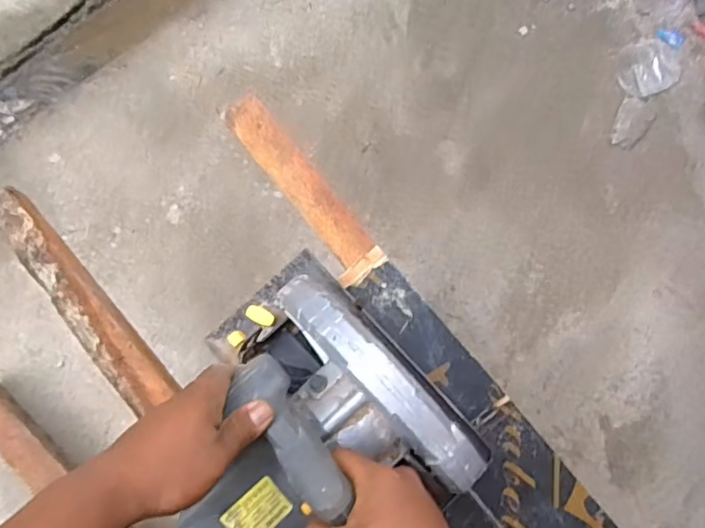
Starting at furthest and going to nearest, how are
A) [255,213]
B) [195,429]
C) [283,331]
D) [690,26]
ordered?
1. [690,26]
2. [255,213]
3. [283,331]
4. [195,429]

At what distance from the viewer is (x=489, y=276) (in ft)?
2.739

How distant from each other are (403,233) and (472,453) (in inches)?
17.13

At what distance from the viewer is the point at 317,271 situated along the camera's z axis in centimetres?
57.9

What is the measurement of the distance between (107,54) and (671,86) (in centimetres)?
88.8

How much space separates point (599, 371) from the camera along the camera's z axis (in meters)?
0.838

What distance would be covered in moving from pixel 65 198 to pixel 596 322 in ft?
2.616

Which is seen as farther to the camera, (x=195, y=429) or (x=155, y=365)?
(x=155, y=365)

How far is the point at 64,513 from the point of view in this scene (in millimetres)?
315

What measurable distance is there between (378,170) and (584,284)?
1.200 feet

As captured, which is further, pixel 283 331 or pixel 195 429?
pixel 283 331

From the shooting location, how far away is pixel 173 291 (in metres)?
0.800

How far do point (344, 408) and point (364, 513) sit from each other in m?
0.095

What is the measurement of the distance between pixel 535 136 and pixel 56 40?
0.724m

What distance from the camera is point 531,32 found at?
34.90 inches

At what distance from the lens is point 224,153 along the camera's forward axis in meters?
0.826

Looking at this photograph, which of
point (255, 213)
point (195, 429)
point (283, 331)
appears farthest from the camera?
point (255, 213)

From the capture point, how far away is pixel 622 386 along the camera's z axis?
32.88 inches

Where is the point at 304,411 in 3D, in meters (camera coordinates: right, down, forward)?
(-0.040, 0.126, 0.479)

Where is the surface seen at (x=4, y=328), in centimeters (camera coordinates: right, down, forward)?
(-46.1, 8.6, 77.2)

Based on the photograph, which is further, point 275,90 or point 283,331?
point 275,90

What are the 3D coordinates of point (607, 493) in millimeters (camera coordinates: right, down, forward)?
(386, 347, 817)

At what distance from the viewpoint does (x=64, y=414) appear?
77.3 centimetres
